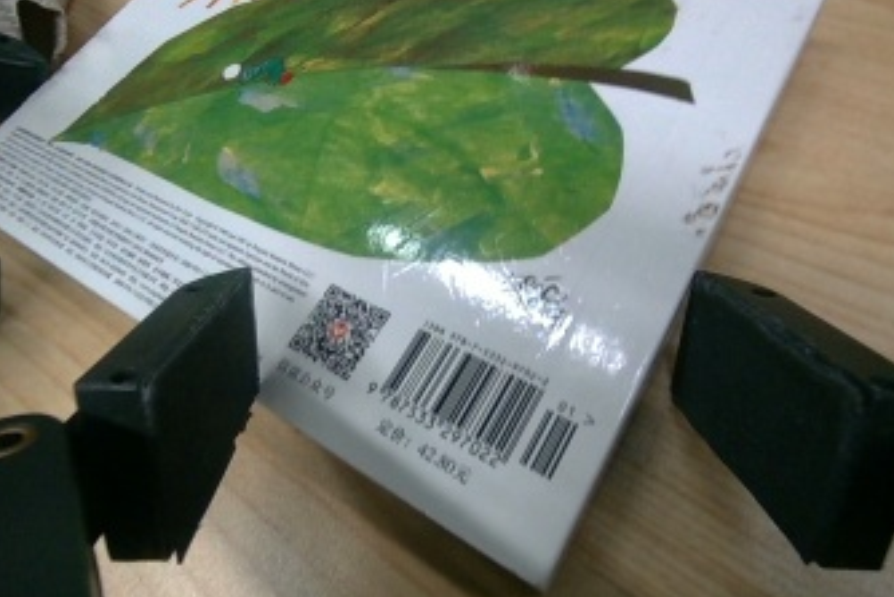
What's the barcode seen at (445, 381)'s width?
1.1 centimetres

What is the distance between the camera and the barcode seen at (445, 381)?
8.7 centimetres

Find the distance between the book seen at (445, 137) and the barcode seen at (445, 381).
4.7 centimetres

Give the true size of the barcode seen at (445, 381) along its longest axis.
2.1 centimetres

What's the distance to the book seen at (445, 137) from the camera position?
10.9 centimetres

